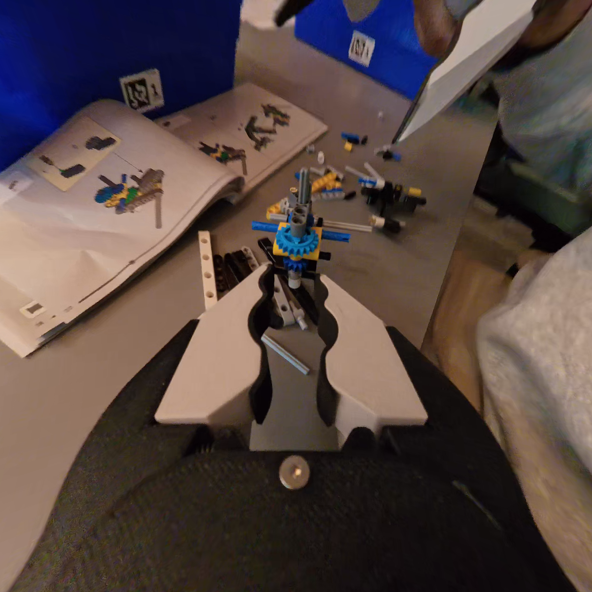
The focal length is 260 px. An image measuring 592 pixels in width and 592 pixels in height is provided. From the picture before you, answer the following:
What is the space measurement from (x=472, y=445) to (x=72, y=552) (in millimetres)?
80

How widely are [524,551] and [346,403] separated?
0.039m

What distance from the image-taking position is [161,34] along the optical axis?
0.219 metres

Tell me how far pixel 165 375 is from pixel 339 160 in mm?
311

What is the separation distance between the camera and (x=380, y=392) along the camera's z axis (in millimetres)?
69

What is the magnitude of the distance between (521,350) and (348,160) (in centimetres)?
26.1

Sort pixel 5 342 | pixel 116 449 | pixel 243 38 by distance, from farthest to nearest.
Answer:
pixel 243 38, pixel 5 342, pixel 116 449

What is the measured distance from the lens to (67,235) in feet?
0.583

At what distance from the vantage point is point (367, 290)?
22.0 centimetres

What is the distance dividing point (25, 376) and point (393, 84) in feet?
1.970

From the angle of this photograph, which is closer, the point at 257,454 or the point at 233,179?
the point at 257,454

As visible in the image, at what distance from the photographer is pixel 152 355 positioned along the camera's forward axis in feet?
0.517

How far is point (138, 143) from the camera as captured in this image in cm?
20.5

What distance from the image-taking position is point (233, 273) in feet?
0.626

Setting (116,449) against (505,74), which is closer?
(116,449)

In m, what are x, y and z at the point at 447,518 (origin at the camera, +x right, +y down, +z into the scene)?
(0.026, 0.039, 0.044)

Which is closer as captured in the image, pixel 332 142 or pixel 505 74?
pixel 505 74

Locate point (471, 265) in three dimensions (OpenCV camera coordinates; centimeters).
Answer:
(22.9, -3.9, 32.8)

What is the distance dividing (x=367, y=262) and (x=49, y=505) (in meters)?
0.248

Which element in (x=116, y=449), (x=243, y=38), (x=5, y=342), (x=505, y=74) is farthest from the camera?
(x=243, y=38)

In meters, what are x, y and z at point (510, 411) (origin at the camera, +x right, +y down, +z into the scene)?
(0.150, 0.081, 0.176)

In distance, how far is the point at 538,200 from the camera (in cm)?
35.4

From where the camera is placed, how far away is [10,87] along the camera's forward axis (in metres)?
0.165
